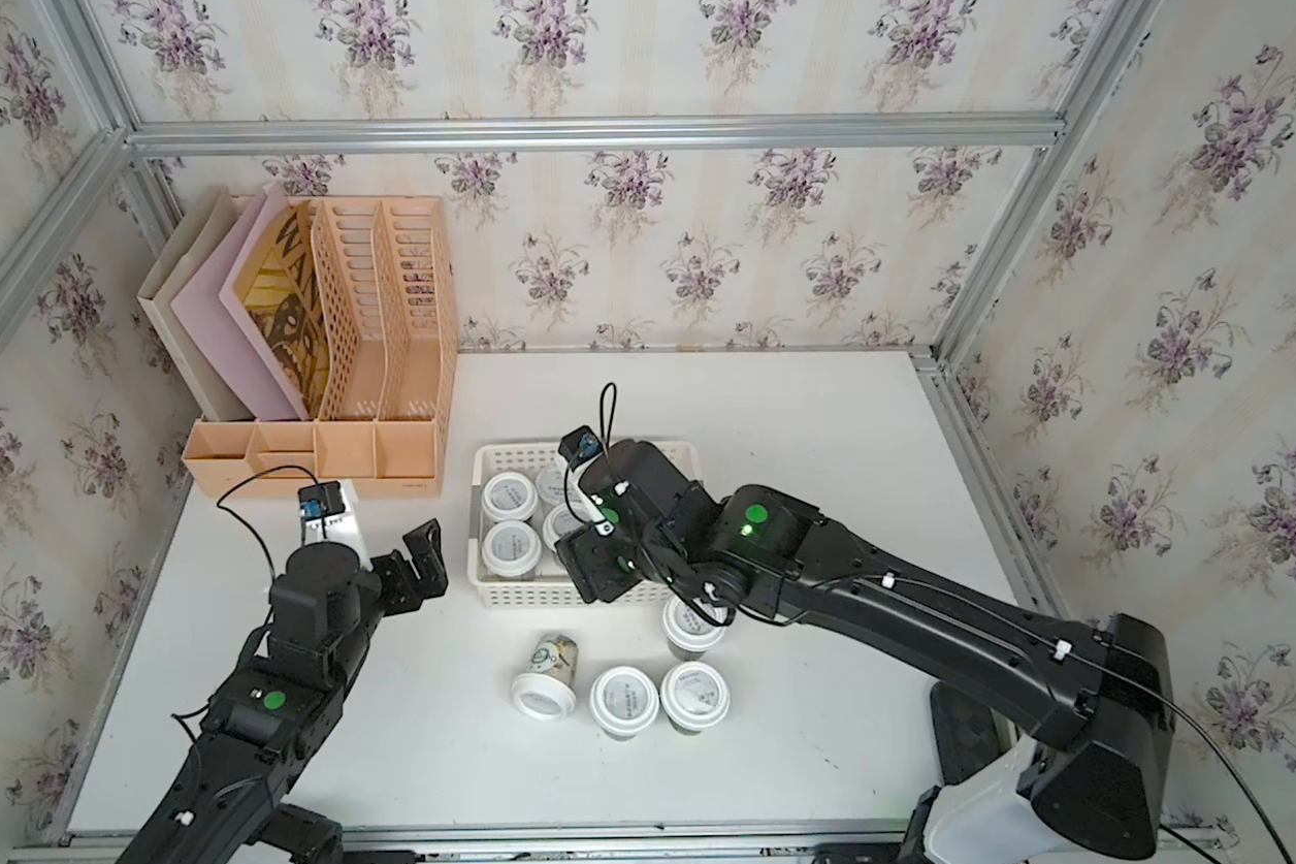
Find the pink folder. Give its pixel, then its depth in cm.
(235, 350), 93.6 cm
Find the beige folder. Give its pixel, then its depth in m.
(207, 384), 0.963 m
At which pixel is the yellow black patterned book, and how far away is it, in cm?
(298, 347), 103.3 cm
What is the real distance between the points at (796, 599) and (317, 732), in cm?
36.7
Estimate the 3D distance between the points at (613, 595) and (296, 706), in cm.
27.2
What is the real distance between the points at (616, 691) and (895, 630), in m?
0.411
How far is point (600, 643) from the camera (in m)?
0.903
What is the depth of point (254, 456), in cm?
100.1
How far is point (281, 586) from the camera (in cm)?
57.3
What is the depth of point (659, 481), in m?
0.556
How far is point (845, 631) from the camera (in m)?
0.493
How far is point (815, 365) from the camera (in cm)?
123.9
